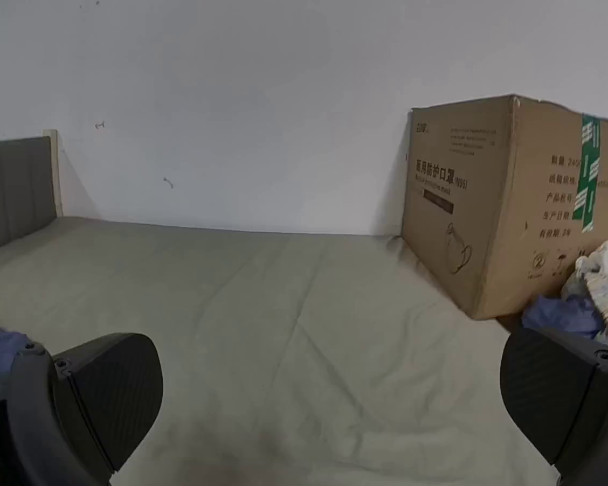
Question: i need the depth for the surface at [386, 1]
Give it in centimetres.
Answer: 86.2 cm.

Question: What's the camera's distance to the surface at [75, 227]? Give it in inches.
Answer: 40.1 in.

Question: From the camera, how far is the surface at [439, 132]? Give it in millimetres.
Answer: 802 mm.

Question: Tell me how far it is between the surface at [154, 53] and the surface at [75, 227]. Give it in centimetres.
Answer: 74.9 cm.

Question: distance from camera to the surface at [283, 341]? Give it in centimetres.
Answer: 57.3 cm.

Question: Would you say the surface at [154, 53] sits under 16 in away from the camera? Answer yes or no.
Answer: No.

